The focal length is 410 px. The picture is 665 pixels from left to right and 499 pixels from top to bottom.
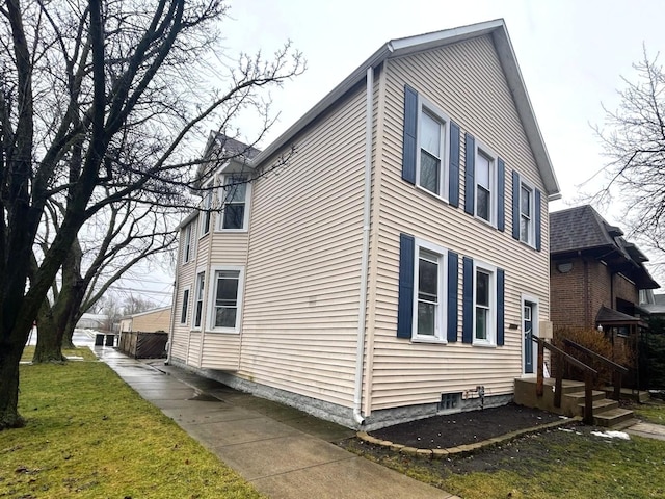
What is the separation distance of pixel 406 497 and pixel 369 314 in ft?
9.54

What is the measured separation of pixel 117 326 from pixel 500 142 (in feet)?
213

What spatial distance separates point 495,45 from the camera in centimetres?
1081

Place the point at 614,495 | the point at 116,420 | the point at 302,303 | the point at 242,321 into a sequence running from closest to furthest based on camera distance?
the point at 614,495 < the point at 116,420 < the point at 302,303 < the point at 242,321

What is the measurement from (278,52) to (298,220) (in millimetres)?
3494

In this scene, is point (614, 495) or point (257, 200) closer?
point (614, 495)

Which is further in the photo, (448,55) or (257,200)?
(257,200)

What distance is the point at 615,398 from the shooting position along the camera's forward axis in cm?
1068

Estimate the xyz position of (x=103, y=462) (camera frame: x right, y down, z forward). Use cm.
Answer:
(-255, 236, 454)

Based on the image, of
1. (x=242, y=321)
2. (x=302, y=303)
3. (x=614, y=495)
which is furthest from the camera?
(x=242, y=321)

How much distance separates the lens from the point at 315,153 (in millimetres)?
9031

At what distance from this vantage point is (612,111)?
10.2 m

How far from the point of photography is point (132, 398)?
8.24 meters

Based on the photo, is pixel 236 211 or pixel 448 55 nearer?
pixel 448 55

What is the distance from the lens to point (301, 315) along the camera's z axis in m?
8.48

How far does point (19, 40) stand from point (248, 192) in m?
6.60

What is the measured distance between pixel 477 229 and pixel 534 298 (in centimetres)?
359

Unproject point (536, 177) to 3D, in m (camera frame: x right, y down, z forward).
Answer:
(6.22, -2.20, 12.44)

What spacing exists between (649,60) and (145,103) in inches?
437

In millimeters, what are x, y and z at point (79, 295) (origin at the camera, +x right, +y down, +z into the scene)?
(-11529, 2107, 18594)

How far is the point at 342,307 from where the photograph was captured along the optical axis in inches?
287

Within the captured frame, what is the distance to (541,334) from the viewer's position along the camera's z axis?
9.69m

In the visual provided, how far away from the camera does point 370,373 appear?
21.1 ft
